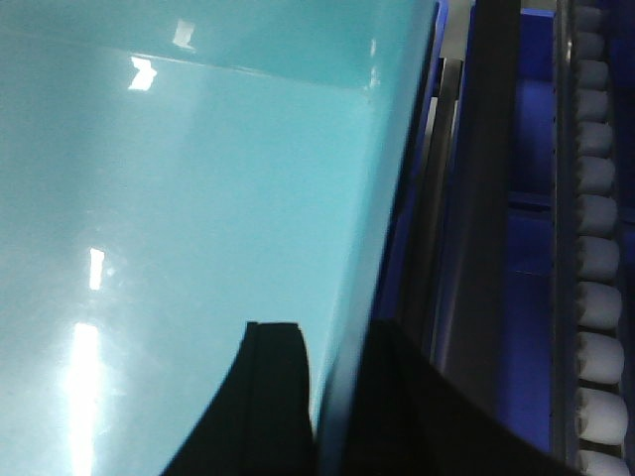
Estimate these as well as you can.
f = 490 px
the surface at (x=90, y=129) depth from viewpoint (metres): 0.21
depth at the surface at (x=350, y=270) (metres): 0.21
estimated 3D distance, the surface at (x=605, y=326) to the surface at (x=90, y=129) (metres): 0.32
the surface at (x=416, y=459) distance from viewpoint (metres): 0.07
Distance (the surface at (x=350, y=270), the surface at (x=312, y=373)) (metres): 0.05
camera depth of the surface at (x=30, y=285) (metres): 0.20
depth reading for the surface at (x=605, y=326) (metres): 0.32
